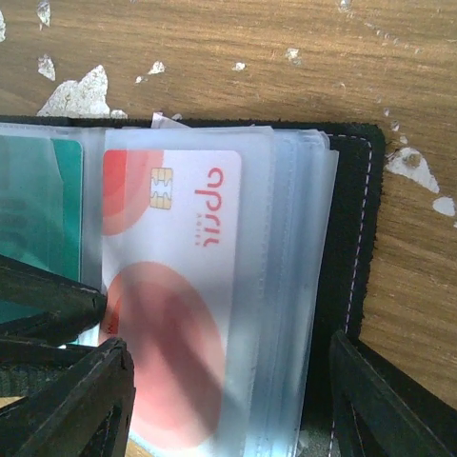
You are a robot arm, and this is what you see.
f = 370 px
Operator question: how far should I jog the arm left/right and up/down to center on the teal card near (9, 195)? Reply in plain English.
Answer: Move 0.073 metres to the left and 0.028 metres up.
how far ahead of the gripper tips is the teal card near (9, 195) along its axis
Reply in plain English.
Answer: Estimated 0.044 metres.
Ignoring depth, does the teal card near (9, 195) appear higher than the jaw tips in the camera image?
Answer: Yes.
